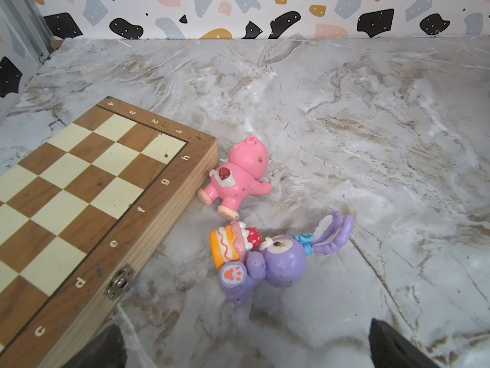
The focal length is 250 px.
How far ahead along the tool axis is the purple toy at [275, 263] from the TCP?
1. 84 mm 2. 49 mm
2. 49 mm
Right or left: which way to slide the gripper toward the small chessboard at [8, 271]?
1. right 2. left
2. left
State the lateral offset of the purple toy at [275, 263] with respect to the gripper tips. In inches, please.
right 0.6 in
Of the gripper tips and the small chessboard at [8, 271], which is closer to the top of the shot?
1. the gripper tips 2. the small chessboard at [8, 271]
2. the small chessboard at [8, 271]
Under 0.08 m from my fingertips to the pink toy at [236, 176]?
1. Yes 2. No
2. No
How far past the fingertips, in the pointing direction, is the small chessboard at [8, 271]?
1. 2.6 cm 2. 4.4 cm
2. 4.4 cm
